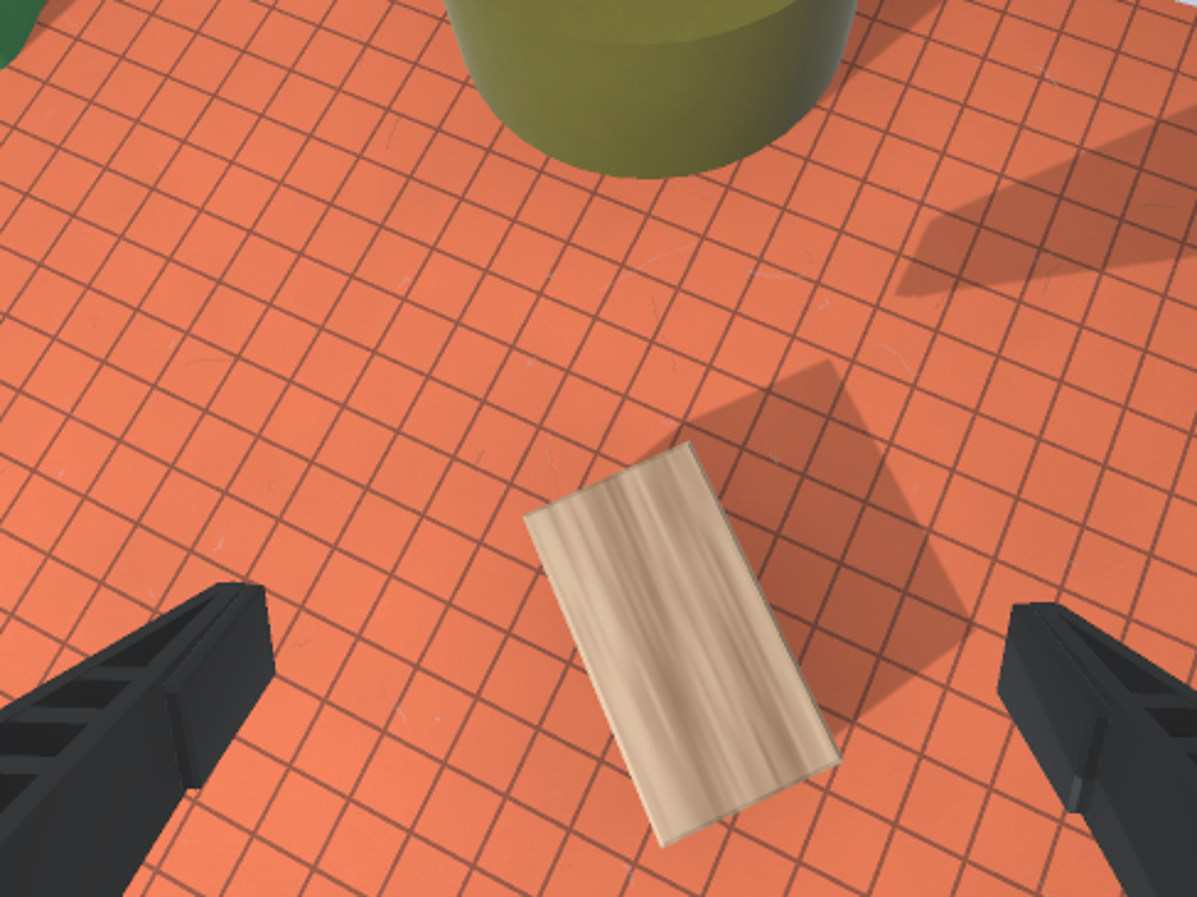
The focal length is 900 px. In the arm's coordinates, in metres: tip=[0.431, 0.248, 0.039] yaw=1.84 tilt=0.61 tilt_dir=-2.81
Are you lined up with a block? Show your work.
Block: pixel (679, 645)
Going straight down, the gripper lands at: (649, 649)
Error right in the image: about 0.005 m
Error up in the image: about 0.001 m
Image right, in the arm's axes = (cos(yaw), sin(yaw)) = (cos(1.84), sin(1.84)) = (-0.266, 0.964)
Image up, in the arm's axes = (-sin(yaw), cos(yaw)) = (-0.964, -0.266)
Move = error right * image right + error up * image up = 0.005 * (-0.266, 0.964) + 0.001 * (-0.964, -0.266) = (-0.002, 0.005) m
Goal = tip + move = (0.431, 0.248) + (-0.002, 0.005) = (0.429, 0.253) m
Distance to move = sqrt((-0.002)^2 + 0.005^2) = 0.005 m
Lined up (within 0.02 m)? 0.005 < 0.02, so yes
